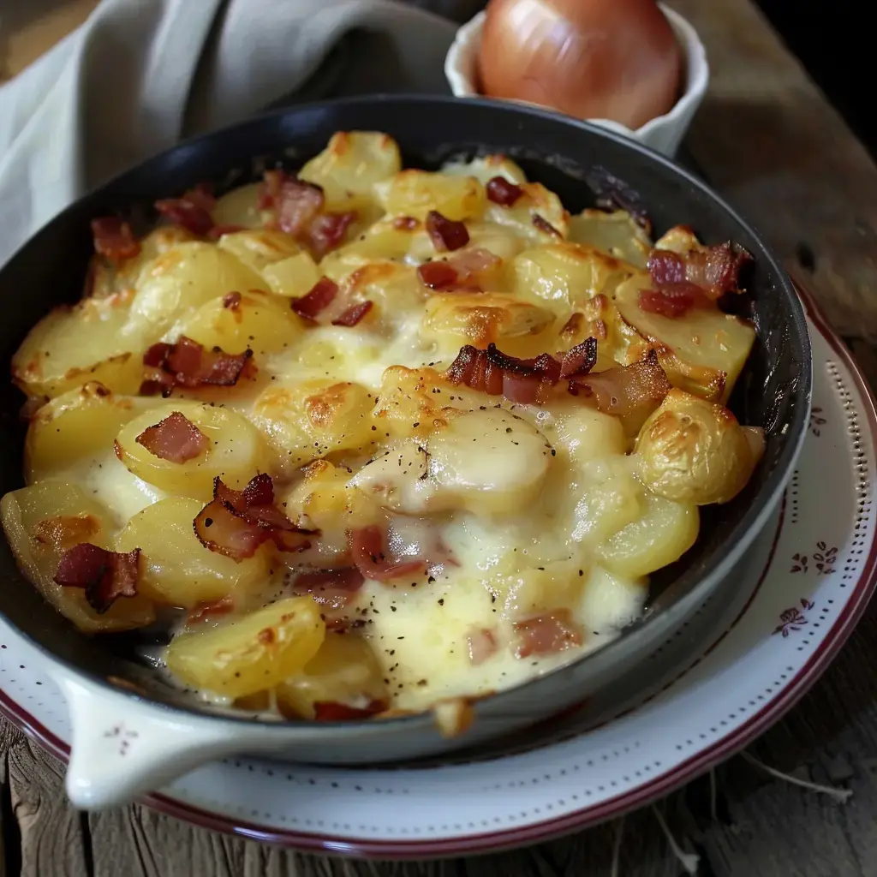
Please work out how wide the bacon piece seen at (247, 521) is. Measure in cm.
about 2.7cm
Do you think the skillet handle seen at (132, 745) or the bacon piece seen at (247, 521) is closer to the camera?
the skillet handle
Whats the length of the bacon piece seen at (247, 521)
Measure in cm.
about 3.8cm
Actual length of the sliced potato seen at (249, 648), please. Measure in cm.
about 4.6cm
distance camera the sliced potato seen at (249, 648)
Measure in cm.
about 41.0cm
